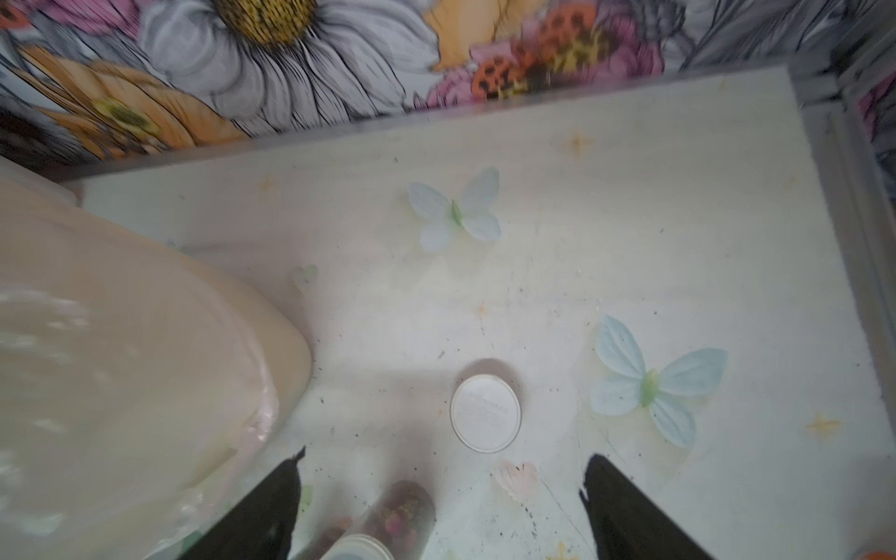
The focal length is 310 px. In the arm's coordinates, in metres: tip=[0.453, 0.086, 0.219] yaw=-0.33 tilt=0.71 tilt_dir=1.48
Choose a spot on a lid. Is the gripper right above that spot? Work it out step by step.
Lid: at (486, 415)
Spot straight below the gripper: (484, 401)
Gap right in the picture ≈ 0.003 m
Gap up in the picture ≈ -0.011 m
Picture right, in the arm's axes = (cos(yaw), sin(yaw)) = (cos(-0.33), sin(-0.33)) = (0.946, -0.324)
Picture up, in the arm's axes = (-sin(yaw), cos(yaw)) = (0.324, 0.946)
Move = gap right × picture right + gap up × picture up = 0.003 × (0.946, -0.324) + (-0.011) × (0.324, 0.946) = (-0.001, -0.011) m
Target = tip + move = (0.453, 0.086) + (-0.001, -0.011) = (0.452, 0.075) m
Distance to move = √((-0.001)² + (-0.011)²) = 0.011 m
Lined up (within 0.02 m)? 0.011 < 0.02, so yes
